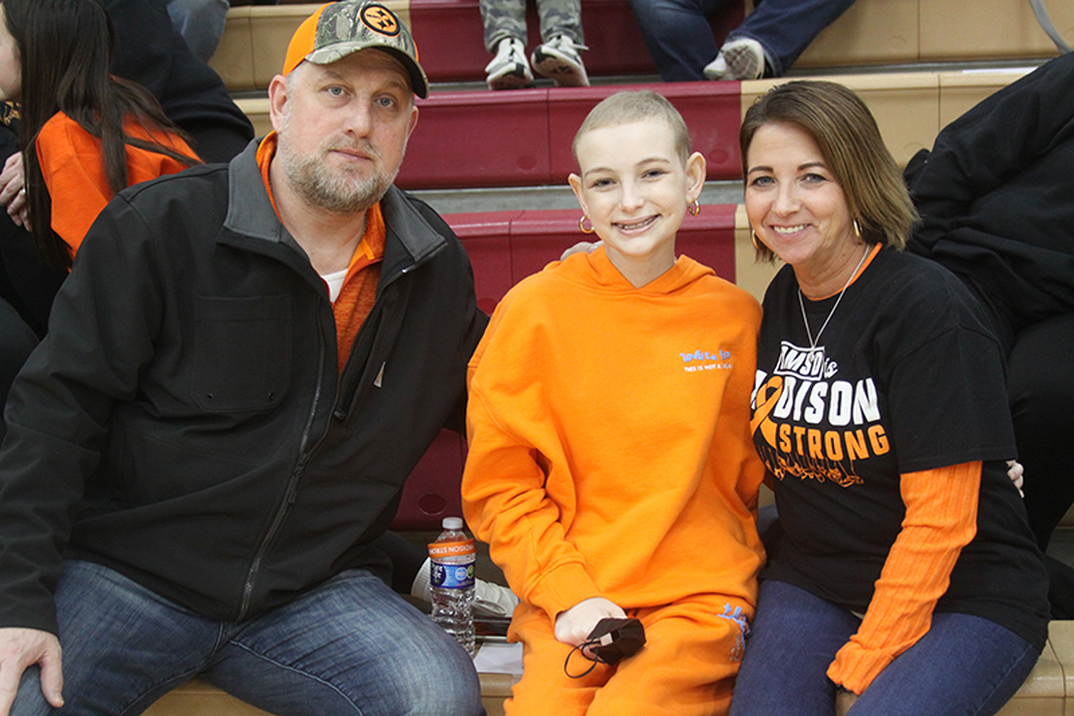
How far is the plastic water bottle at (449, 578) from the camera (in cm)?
158.4
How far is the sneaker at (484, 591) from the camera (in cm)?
166.4
